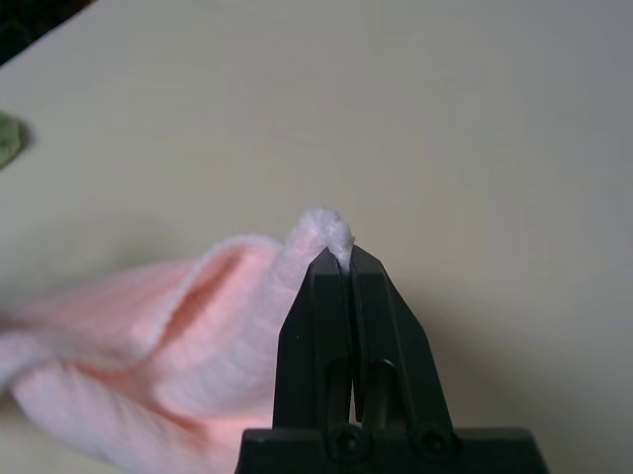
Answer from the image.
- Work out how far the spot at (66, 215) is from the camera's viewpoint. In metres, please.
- Around 0.363 metres.
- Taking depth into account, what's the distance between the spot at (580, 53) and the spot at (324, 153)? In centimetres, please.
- Around 25.0 centimetres.
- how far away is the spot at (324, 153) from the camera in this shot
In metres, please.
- Around 0.351 metres.
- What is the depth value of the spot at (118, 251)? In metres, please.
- Around 0.335 metres.
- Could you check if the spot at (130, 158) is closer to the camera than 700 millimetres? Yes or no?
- Yes.
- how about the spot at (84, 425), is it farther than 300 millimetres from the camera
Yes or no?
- No.
